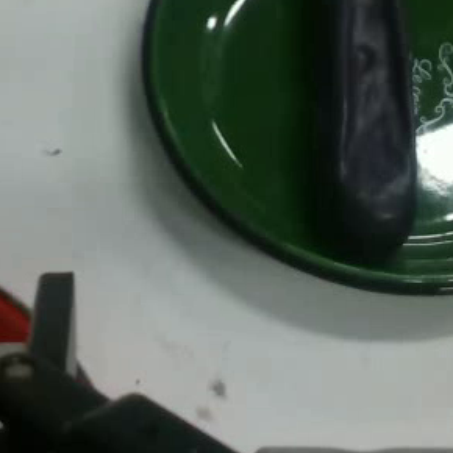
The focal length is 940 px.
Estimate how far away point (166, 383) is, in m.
0.395
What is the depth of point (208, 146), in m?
0.422
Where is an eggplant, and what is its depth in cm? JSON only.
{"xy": [366, 97], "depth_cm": 39.6}
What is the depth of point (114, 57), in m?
0.467
